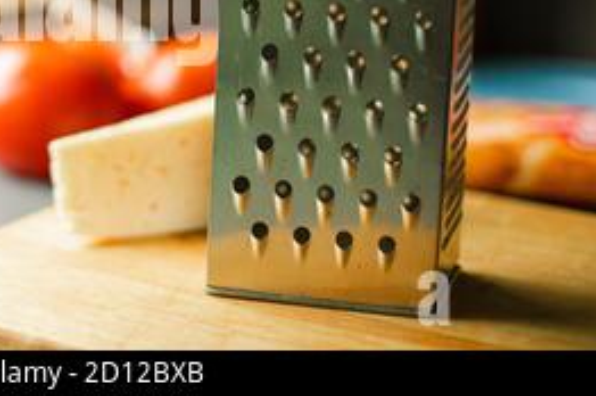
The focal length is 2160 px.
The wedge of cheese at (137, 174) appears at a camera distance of 32.4 inches.
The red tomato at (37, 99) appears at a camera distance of 36.2 inches.
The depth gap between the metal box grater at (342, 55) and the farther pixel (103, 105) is 6.9 inches.
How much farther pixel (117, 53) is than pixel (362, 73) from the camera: 8.1 inches.
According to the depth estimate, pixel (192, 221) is 32.6 inches from the camera.
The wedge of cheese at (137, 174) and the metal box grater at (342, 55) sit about 4.3 inches from each other.
